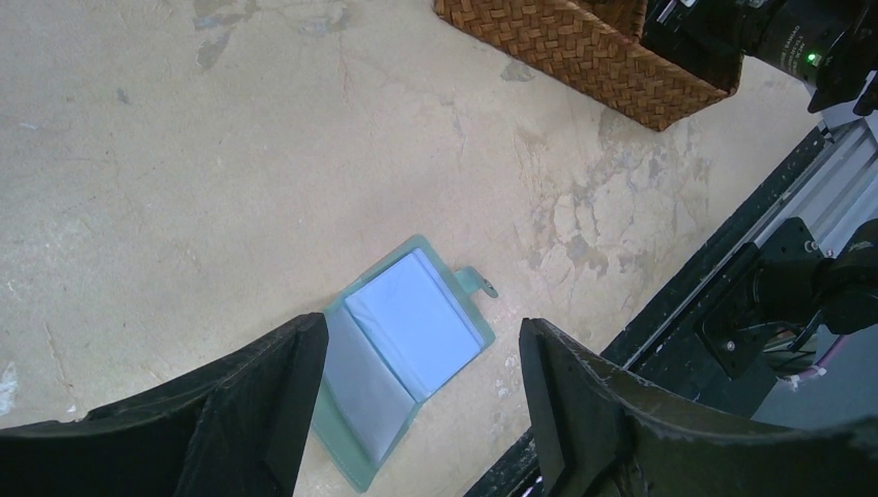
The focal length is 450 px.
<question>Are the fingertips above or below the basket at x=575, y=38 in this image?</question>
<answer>Below</answer>
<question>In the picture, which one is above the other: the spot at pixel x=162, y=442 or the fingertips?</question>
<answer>The fingertips</answer>
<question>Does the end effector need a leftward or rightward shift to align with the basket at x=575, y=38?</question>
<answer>Right</answer>
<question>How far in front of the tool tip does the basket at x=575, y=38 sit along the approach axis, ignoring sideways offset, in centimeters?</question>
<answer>28.8 centimeters</answer>
